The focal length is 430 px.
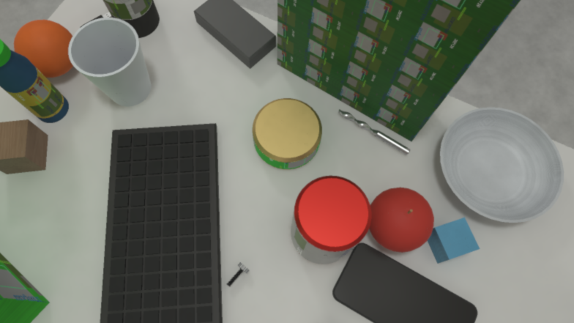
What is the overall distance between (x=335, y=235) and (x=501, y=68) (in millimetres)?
1503

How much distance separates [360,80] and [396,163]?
0.117 m

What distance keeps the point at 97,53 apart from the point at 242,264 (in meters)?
0.311

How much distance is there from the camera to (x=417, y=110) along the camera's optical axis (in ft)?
1.608

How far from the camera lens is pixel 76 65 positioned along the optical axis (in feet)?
1.557

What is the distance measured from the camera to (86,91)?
569mm

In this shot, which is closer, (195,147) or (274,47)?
(195,147)

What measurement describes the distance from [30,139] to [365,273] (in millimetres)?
419

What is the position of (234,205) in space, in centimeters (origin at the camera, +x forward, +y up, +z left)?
(52.2, -5.3, 6.3)

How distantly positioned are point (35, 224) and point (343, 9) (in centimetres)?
42.7

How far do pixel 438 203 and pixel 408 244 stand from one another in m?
0.096

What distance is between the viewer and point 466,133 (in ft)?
1.799

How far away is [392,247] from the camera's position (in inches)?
18.49

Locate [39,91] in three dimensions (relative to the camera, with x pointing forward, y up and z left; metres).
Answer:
(0.495, 0.081, 0.287)

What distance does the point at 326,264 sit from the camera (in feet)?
1.626

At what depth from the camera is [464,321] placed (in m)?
0.476

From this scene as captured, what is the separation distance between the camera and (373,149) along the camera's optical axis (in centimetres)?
55.0

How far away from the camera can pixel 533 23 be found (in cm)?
170.4

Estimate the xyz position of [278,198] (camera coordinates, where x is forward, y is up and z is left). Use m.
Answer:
(0.526, -0.045, 0.010)

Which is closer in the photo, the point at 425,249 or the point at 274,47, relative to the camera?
the point at 425,249
